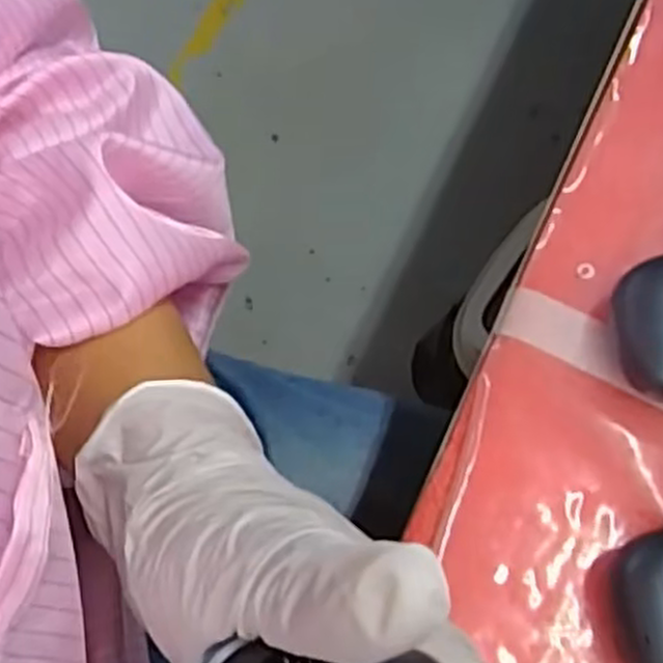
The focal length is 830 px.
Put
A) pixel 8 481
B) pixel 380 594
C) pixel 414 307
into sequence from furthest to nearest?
pixel 414 307
pixel 8 481
pixel 380 594

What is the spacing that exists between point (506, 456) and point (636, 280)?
0.072 meters

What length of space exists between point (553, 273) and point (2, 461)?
0.206 metres

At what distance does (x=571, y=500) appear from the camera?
0.870ft

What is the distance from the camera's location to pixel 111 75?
272mm

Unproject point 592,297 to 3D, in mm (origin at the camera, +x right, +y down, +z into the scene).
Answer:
(94, -12, 293)

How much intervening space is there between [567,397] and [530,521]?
44mm

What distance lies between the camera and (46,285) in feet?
0.756

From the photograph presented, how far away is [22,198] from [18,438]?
0.105 m

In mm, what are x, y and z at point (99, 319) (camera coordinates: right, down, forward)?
(-63, -3, 228)

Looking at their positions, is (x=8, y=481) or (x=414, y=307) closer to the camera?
(x=8, y=481)

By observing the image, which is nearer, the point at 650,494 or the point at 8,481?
the point at 8,481

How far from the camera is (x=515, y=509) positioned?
26.7 centimetres

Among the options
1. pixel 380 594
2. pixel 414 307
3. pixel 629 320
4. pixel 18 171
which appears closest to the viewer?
pixel 380 594

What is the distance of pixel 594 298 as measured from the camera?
11.54 inches

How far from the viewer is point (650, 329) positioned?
261mm

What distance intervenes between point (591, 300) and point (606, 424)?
4.8cm

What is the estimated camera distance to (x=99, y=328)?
0.229 meters

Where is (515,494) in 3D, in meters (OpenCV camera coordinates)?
(0.061, 0.054, 0.269)

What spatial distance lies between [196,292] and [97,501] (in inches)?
4.02

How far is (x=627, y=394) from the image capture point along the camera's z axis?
0.906 ft

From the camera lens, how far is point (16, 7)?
27.2cm

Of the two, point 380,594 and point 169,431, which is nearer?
point 380,594
